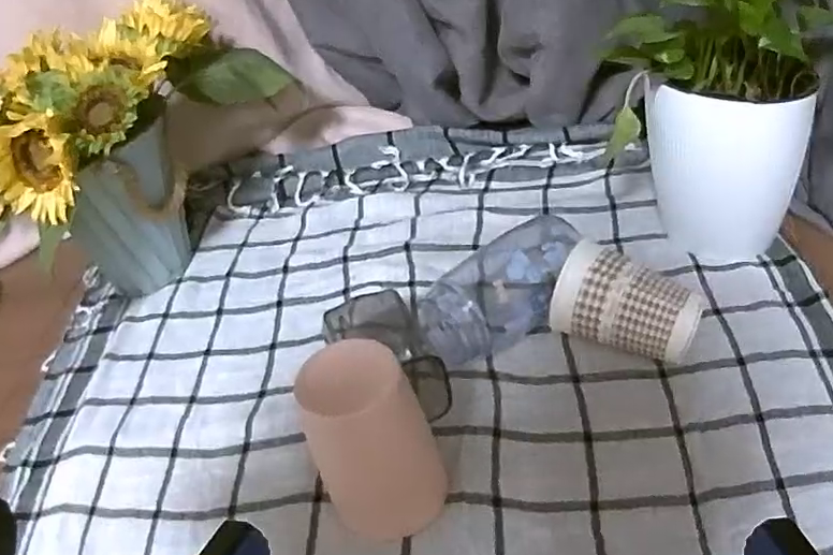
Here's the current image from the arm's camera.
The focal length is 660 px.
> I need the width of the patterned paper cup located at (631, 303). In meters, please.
I'd say 0.062 meters.
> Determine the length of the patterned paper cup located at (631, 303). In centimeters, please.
Around 10.0 centimeters long.
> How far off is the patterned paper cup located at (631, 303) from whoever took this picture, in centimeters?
Roughly 43.3 centimeters from the viewpoint.
